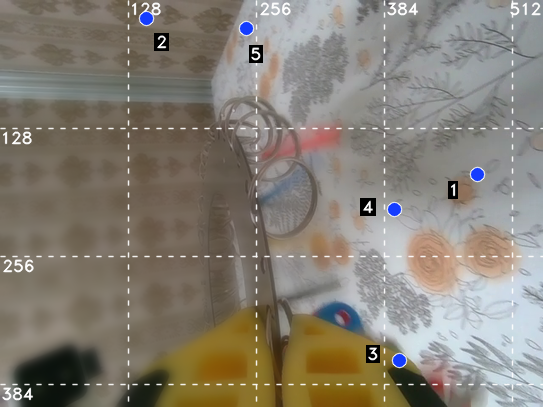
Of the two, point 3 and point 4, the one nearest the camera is point 3.
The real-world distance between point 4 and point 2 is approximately 53.7 cm.
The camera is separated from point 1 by 18.5 cm.
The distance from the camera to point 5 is 49.6 cm.
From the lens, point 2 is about 55.4 cm away.
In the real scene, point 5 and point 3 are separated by 52.6 cm, point to point.
